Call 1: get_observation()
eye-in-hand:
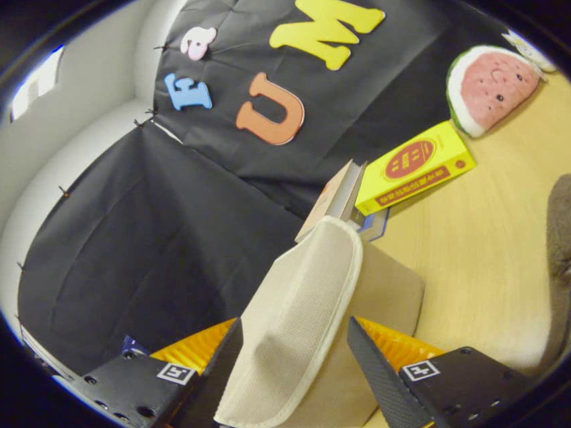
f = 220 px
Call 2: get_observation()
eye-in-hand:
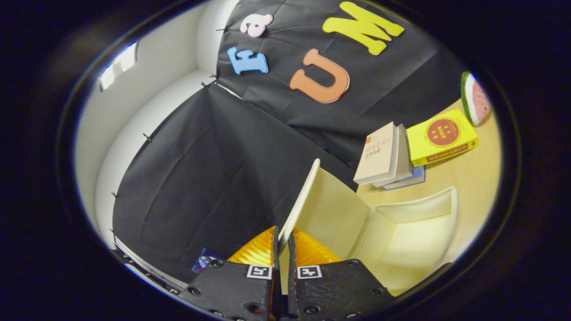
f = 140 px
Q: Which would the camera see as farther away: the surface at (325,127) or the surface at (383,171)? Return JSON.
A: {"result": "surface at (325,127)"}
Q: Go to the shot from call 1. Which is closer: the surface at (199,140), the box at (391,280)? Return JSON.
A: {"result": "box at (391,280)"}
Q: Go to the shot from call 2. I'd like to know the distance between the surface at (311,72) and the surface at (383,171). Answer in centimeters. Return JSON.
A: {"result_cm": 68.2}
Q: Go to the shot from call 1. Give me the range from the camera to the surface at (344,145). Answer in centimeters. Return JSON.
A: {"result_cm": 76.6}
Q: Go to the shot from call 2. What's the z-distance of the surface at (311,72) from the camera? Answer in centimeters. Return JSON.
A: {"result_cm": 64.5}
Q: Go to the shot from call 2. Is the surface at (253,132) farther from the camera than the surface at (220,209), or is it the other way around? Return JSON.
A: {"result": "surface at (253,132)"}
